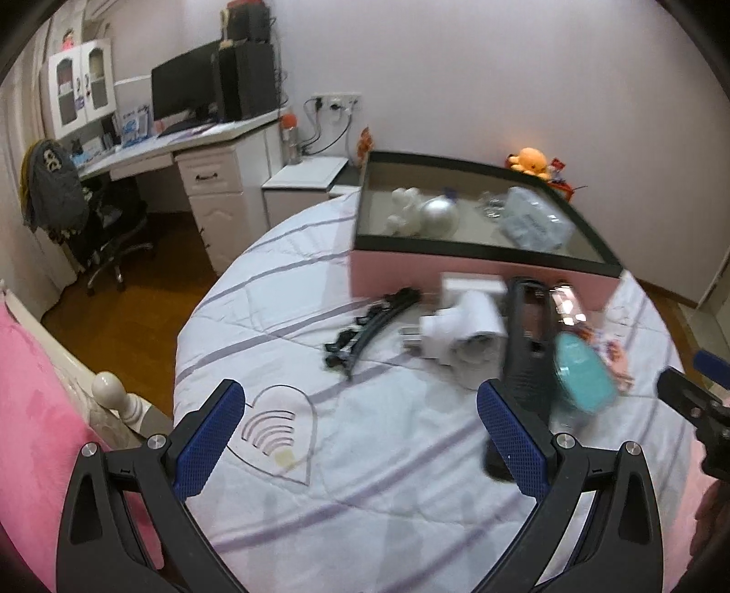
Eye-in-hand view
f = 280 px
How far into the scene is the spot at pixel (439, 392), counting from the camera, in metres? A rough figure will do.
Its depth is about 0.17 m.
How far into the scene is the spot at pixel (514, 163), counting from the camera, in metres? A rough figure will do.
Its depth is about 1.02 m.
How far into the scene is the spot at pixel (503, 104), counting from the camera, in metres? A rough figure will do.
Its depth is about 0.95 m.
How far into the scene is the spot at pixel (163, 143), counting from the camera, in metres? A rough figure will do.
Its depth is about 0.86 m.
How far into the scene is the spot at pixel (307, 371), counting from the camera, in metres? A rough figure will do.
Its depth is about 0.18 m.
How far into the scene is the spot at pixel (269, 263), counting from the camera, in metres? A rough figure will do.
Its depth is about 0.26 m.
